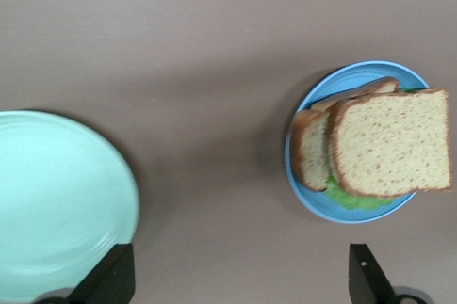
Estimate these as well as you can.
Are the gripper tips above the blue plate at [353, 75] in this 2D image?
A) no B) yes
A)
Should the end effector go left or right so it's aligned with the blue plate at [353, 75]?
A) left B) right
B)
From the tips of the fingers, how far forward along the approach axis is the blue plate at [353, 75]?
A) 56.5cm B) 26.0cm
B)
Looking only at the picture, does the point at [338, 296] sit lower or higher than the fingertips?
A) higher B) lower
B)
